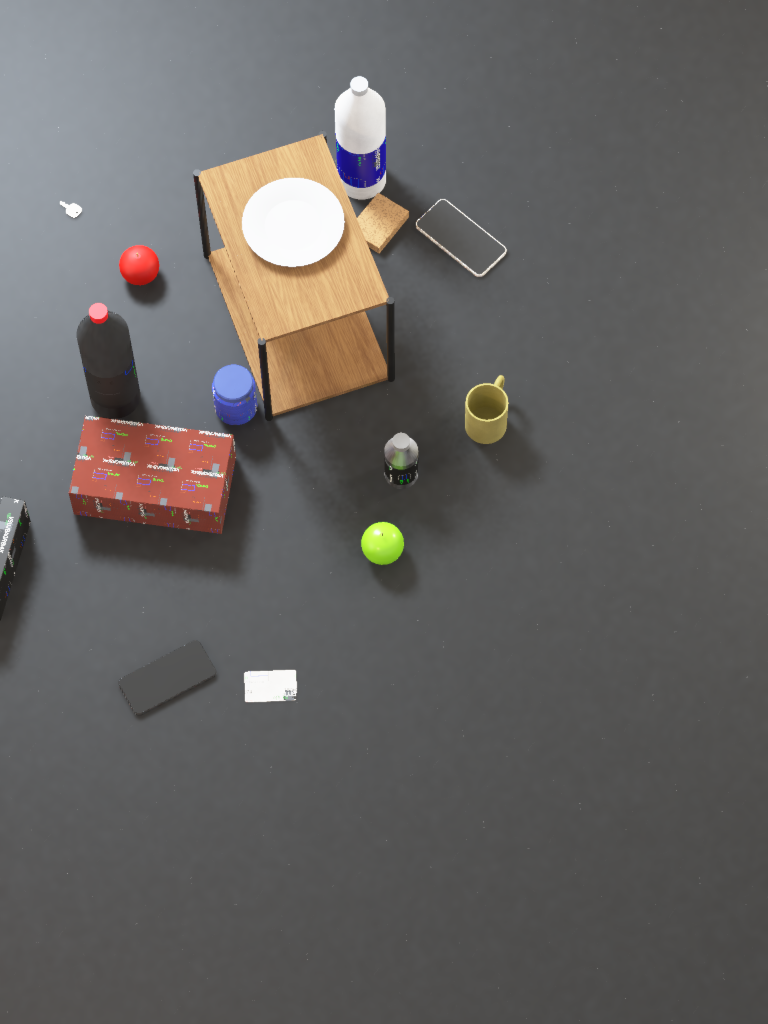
Question: Along the viewing direction, how far away is the bottle near (401, 461)?
Answer: about 4.89 meters

Question: Judging from the image, how far is the spot at (344, 394) from the bottle near (401, 461)?
Answer: about 0.23 meters

Question: Determine the distance from the spot at (167, 666) to the plate near (293, 222).
Answer: about 0.77 meters

Question: What is the true 3D distance from the jar near (234, 395) to the phone near (461, 238)?
Answer: about 0.54 meters

Question: What depth would a depth sensor at the camera report for the spot at (206, 342)?
Answer: about 5.10 meters

